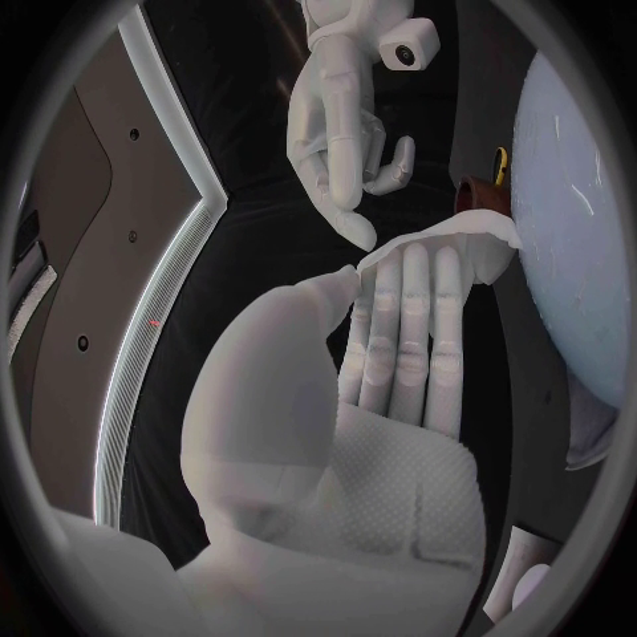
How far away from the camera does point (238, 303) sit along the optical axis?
32.74 inches

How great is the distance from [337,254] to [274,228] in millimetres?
440

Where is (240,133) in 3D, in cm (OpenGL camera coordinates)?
(-51.3, 96.4, -86.2)

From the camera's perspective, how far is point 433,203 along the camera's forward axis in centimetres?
70.0

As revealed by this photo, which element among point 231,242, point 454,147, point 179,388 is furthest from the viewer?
point 231,242

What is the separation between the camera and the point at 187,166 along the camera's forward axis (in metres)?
0.884

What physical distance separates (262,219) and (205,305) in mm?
545

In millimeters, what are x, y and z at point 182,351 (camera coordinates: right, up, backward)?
(-783, -144, -843)

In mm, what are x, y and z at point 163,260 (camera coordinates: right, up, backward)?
(-1045, 314, -912)

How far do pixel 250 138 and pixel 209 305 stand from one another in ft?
2.909

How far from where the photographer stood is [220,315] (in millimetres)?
840

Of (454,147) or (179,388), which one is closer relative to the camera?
(454,147)

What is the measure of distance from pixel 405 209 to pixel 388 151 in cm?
34.1

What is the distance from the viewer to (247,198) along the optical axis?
119.9cm

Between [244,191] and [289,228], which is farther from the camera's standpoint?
[244,191]

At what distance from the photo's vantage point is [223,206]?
1.245 metres

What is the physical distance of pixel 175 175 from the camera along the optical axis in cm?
83.2

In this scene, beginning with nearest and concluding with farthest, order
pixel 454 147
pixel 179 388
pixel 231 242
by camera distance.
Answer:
pixel 454 147, pixel 179 388, pixel 231 242

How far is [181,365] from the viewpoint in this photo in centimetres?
81.0

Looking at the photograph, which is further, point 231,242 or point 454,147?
point 231,242

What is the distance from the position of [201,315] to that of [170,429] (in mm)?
542

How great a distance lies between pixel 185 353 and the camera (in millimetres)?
829

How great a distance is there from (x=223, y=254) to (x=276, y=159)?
0.597m
